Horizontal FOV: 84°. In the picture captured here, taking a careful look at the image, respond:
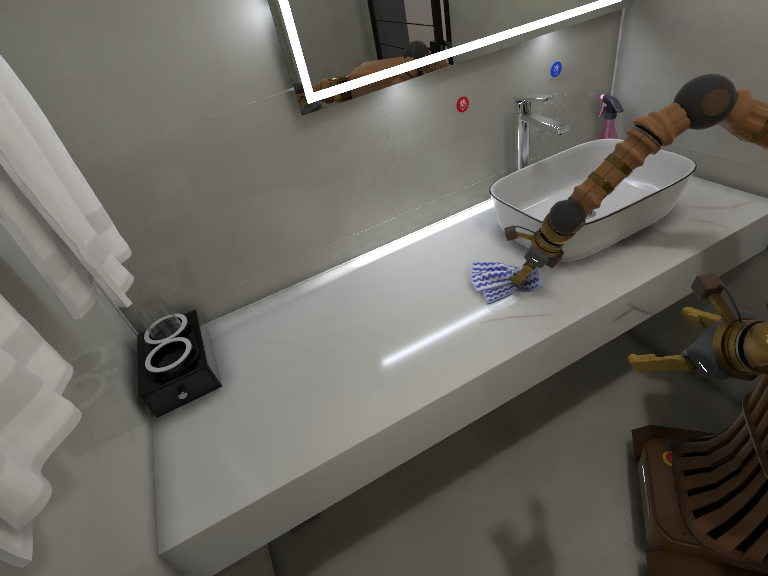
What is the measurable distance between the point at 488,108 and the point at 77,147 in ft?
3.370

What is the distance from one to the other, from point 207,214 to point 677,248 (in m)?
1.163

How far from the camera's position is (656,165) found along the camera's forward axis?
121.2 cm

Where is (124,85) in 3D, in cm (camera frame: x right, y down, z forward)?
(-51.3, -40.0, 84.4)

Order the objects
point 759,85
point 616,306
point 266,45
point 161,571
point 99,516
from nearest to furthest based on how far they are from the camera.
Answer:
point 99,516 < point 161,571 < point 266,45 < point 616,306 < point 759,85

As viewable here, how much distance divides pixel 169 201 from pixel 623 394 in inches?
64.68

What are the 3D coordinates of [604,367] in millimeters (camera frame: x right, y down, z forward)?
(886, 319, 1715)

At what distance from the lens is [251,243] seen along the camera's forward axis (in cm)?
112.5

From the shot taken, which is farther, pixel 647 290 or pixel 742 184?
pixel 742 184

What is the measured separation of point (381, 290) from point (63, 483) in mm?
765

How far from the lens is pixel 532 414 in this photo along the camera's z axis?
1.614 m

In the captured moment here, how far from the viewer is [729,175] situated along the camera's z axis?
1.213 meters

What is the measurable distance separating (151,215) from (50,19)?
38.7 cm

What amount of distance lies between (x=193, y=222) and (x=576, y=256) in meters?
0.947

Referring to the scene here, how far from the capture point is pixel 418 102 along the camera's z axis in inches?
44.80

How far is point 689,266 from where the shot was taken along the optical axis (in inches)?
41.45

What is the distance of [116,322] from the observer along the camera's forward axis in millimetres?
1013

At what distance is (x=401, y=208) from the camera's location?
4.206 ft

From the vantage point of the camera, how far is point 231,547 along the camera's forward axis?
2.600 ft

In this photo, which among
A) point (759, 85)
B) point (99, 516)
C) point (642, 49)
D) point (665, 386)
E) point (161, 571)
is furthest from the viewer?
point (665, 386)

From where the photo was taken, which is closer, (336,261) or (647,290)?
(647,290)

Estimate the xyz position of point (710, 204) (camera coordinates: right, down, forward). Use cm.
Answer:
(90.0, -23.0, 117.8)
